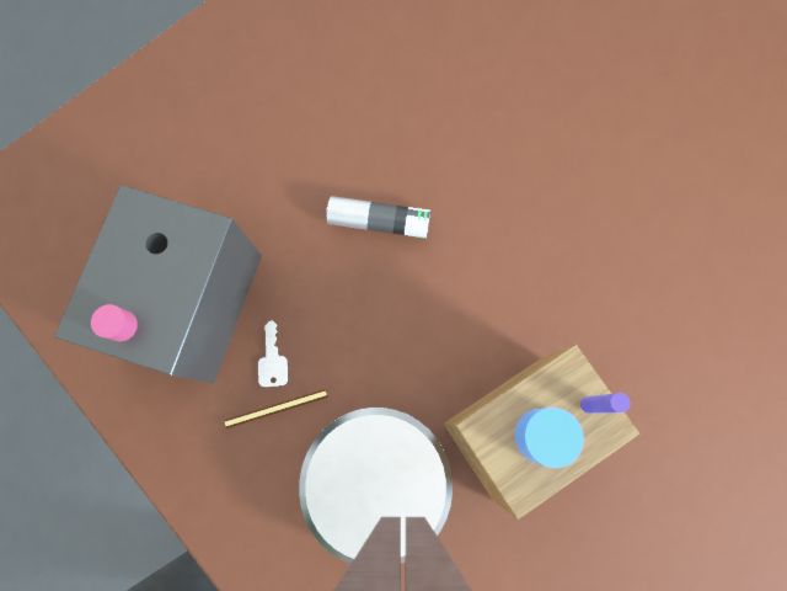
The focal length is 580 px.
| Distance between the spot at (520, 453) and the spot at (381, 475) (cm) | 8 |
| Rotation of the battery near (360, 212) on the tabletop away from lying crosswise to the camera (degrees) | 9 |
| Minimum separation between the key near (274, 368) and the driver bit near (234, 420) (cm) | 1 |
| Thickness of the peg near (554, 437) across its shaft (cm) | 3 |
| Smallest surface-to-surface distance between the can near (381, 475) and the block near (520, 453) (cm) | 1 |
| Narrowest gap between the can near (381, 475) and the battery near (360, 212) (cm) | 11 |
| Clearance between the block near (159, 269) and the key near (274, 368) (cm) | 2 |
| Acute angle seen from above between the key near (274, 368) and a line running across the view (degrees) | 85 |
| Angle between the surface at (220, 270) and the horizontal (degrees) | 90 |
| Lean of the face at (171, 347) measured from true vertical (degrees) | 90 |
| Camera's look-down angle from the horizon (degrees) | 78 |
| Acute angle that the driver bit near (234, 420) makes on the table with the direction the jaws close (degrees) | 17 |
